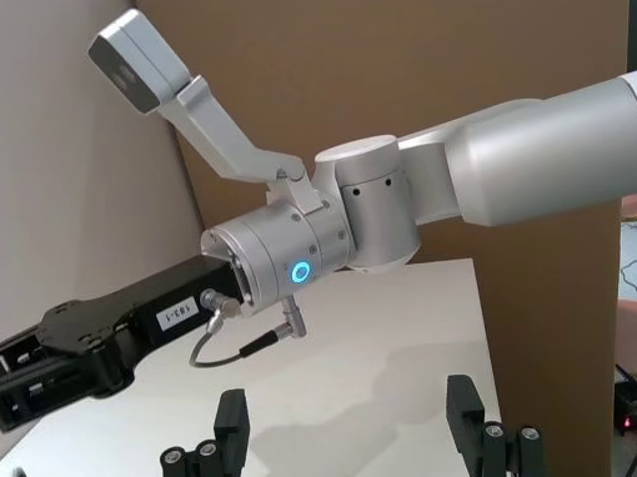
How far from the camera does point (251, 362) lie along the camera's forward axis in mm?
586

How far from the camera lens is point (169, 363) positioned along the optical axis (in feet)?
2.021

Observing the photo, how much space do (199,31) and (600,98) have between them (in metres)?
0.596

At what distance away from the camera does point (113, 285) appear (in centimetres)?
69.4

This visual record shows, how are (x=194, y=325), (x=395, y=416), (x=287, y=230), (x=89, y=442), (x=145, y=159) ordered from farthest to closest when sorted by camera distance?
(x=145, y=159) → (x=89, y=442) → (x=395, y=416) → (x=287, y=230) → (x=194, y=325)

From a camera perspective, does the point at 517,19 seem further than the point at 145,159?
No

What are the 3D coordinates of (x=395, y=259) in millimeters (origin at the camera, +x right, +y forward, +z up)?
(53, 338, -14)

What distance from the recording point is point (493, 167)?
303mm

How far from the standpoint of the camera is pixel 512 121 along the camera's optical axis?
30.7 cm

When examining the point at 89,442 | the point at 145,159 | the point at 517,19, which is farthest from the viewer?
the point at 145,159

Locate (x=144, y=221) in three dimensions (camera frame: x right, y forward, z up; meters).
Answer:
(-0.269, 0.764, 0.026)

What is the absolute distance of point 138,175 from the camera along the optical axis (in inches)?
29.66

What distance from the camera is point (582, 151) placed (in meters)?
0.288

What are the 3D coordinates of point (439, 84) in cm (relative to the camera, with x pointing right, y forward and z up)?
(16.8, 67.9, 21.4)

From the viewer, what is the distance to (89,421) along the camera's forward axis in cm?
53.9

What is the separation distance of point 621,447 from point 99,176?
3.924ft

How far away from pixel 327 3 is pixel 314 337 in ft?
1.463

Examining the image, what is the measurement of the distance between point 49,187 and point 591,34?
0.698m

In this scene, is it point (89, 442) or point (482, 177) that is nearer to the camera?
point (482, 177)

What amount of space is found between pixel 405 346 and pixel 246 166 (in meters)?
0.354

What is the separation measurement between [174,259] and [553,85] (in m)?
0.637

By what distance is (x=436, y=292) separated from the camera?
66.7cm

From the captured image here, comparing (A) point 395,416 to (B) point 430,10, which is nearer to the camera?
(A) point 395,416
